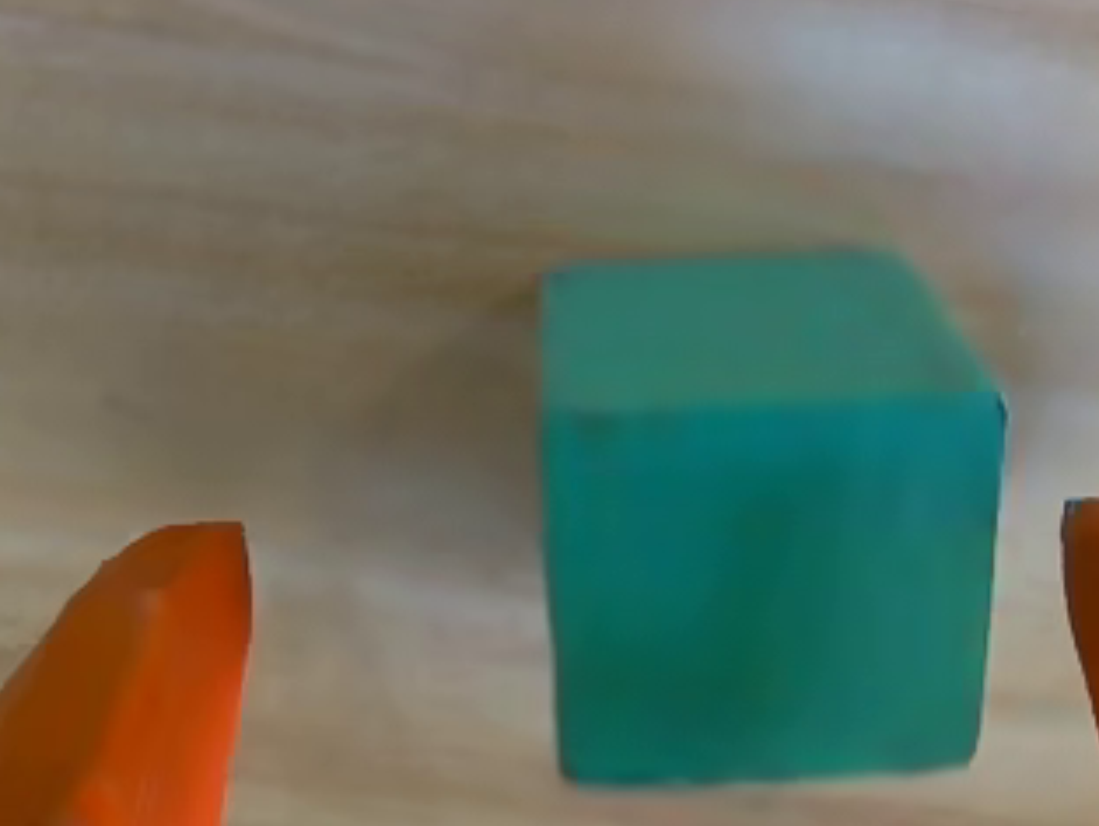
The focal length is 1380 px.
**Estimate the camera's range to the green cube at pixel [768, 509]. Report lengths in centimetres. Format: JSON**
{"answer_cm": 11.9}

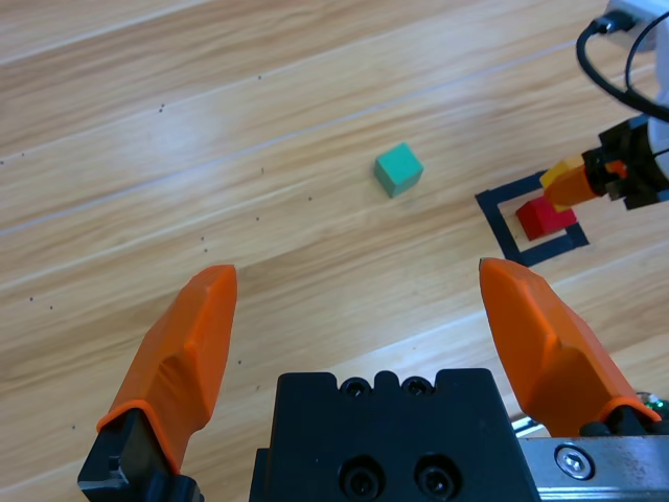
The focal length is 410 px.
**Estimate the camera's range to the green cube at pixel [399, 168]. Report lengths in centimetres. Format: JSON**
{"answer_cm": 46.2}

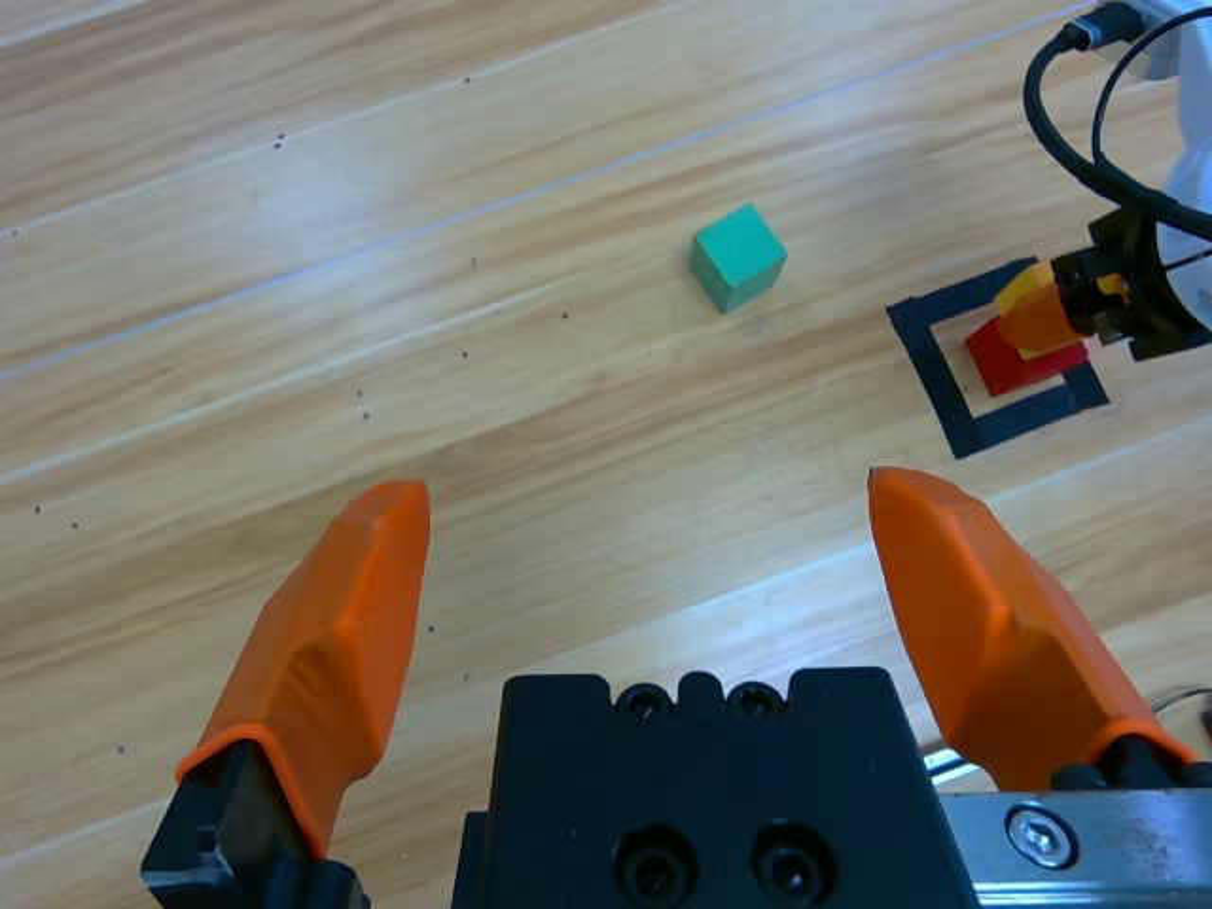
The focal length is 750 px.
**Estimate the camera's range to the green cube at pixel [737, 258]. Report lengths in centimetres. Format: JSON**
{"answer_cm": 42.7}

